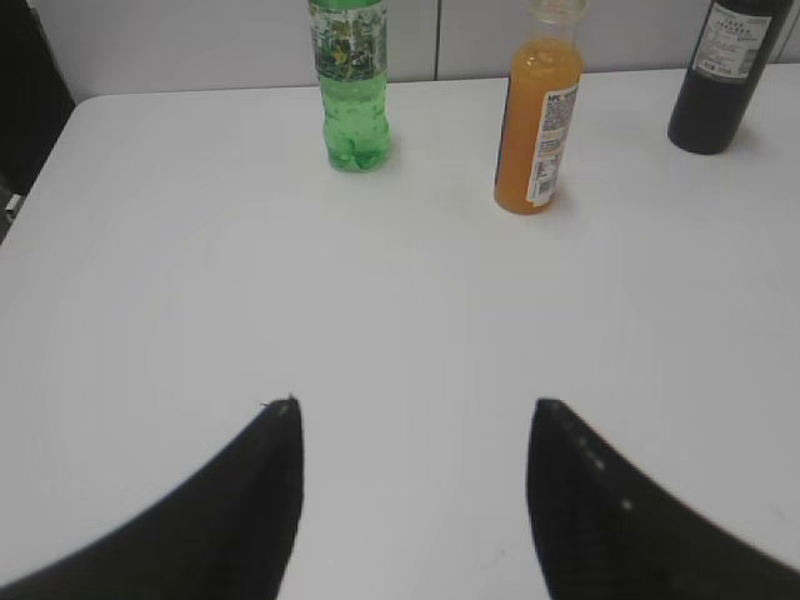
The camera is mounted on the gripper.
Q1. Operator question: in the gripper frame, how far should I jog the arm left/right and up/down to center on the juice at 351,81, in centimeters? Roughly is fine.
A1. left 5 centimeters, up 5 centimeters

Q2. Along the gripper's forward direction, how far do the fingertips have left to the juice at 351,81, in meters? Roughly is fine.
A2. 0.42 meters

